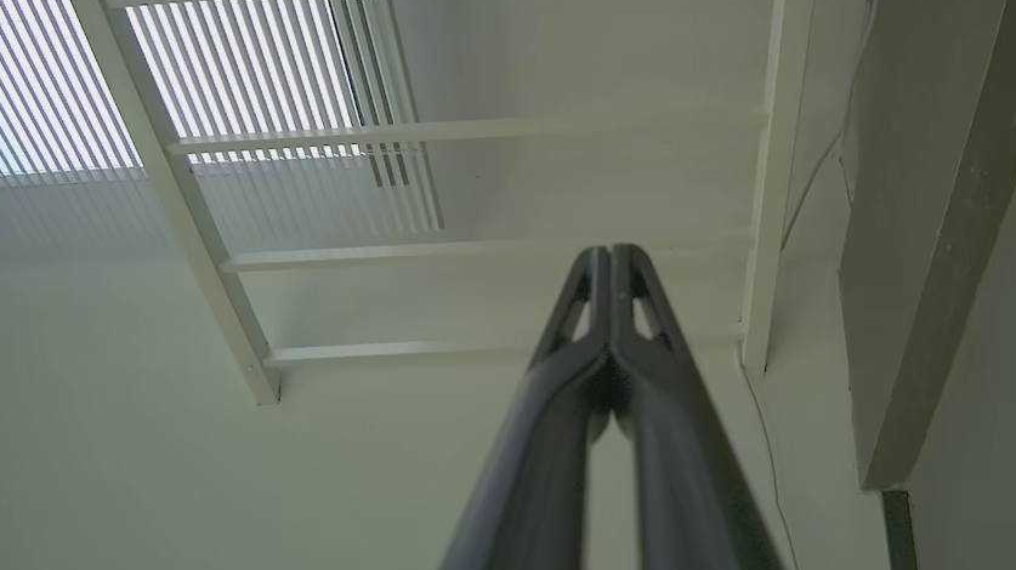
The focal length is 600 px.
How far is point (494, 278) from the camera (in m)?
1.035
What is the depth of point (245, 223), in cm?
108.2
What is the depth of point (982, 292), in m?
0.733
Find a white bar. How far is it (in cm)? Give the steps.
Pixel: (546, 125)
Edges: (172, 144), (765, 114)
Span in pixels = sqrt((765 - 172)^2 + (144 - 114)^2) = 594 px
Real span ≈ 77.1 cm
Distance from the camera = focal length * real span / span in pixels = 600 * 77.1 / 594 = 77.9 cm
